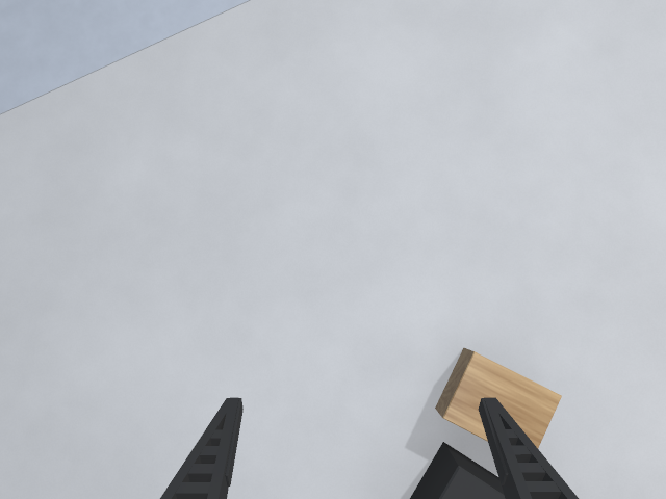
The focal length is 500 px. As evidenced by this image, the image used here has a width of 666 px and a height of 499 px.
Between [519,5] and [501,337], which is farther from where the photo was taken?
[519,5]

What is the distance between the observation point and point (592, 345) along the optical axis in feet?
0.850

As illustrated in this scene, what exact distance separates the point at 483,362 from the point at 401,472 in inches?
2.90

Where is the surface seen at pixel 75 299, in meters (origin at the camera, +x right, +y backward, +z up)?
(-0.142, -0.276, -0.028)

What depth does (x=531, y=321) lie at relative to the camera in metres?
0.262

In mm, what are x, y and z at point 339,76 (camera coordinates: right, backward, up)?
(4, -284, 98)

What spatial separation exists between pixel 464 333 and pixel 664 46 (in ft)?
0.635

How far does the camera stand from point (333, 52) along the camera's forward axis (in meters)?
0.285

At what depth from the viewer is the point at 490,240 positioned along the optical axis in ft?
0.880

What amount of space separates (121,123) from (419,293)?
0.195 metres

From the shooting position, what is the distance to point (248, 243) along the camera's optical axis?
275mm

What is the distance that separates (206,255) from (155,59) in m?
0.119

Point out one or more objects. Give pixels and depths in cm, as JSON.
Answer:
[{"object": "block", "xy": [500, 385], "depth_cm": 23.5}]

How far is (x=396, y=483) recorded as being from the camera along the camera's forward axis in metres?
0.256

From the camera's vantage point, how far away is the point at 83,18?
958 mm

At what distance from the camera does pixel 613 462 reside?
0.827ft
